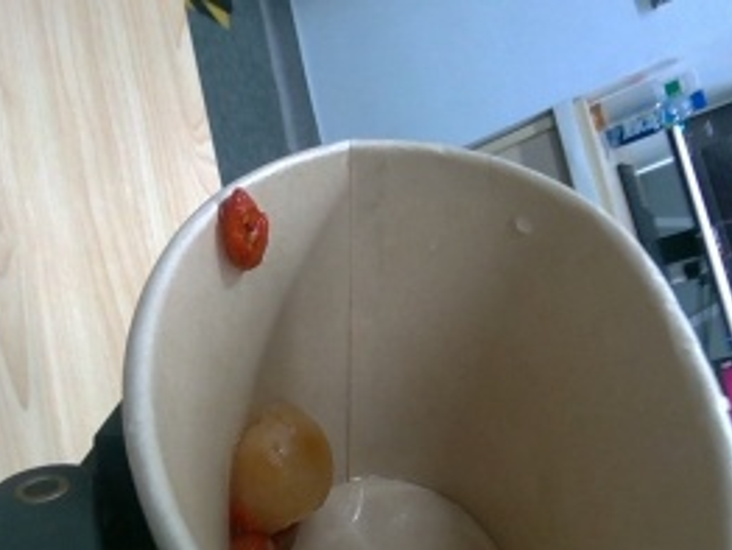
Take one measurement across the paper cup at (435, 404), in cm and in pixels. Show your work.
True size ~ 6.9 cm
Endpoints: (124, 404), (716, 404)
Apparent size = 716 - 124 = 592 px
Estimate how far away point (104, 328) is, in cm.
36.6
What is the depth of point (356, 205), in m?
0.11
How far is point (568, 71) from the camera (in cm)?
130.5
